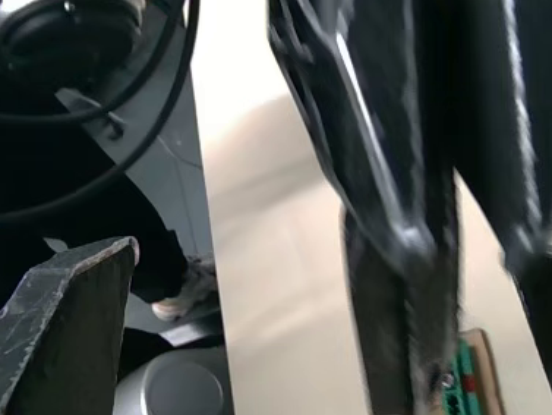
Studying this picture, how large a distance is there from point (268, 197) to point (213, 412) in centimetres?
16.4

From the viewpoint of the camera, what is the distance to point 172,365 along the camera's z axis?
0.42 meters

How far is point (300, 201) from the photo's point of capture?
12.35 inches

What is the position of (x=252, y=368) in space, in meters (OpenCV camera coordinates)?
(-0.010, 0.075, 0.271)

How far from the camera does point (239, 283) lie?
30.2 centimetres

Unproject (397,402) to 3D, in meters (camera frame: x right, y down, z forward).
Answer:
(0.021, 0.033, 0.097)

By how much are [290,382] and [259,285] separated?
0.06m

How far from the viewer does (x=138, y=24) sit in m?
0.26

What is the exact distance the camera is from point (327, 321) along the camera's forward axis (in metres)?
0.27

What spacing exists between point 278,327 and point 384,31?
22.8 cm

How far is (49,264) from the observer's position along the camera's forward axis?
3.21 inches

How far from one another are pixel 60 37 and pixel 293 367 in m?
0.18

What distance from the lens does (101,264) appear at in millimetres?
89

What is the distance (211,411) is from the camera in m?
0.39

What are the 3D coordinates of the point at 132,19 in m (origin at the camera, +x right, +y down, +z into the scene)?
(-0.063, -0.084, 0.255)

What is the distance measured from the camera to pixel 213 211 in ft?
1.12
